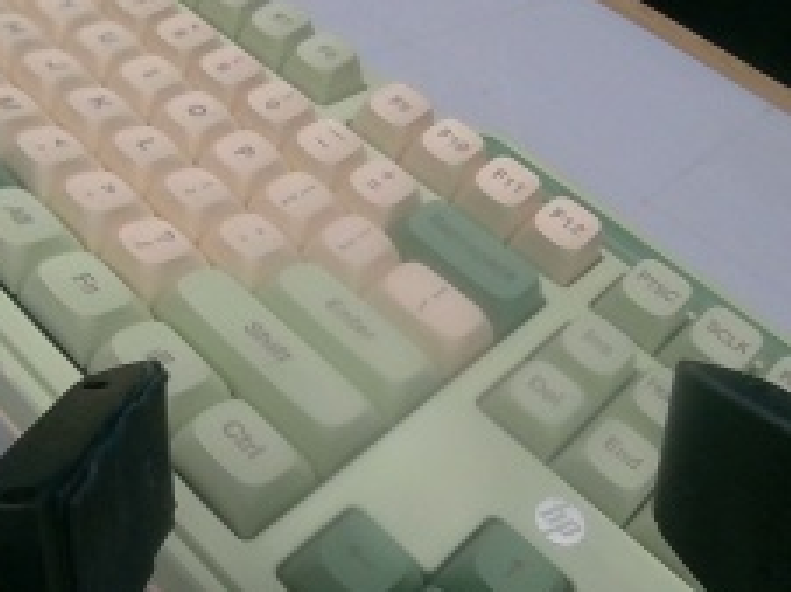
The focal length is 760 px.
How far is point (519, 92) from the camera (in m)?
0.314
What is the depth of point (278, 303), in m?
0.160
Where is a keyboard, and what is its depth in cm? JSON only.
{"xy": [124, 169], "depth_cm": 17.7}
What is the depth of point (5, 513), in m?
0.065
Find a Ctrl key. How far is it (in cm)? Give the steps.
Location: (239, 467)
Opposite edges: (196, 421), (285, 510)
Apparent size = sqrt((285 - 196)^2 + (510 - 421)^2) = 126 px
Physical size ≈ 2.2 cm
Distance = focal length * physical size / apparent size = 760 * 2.2 / 126 = 13.3 cm
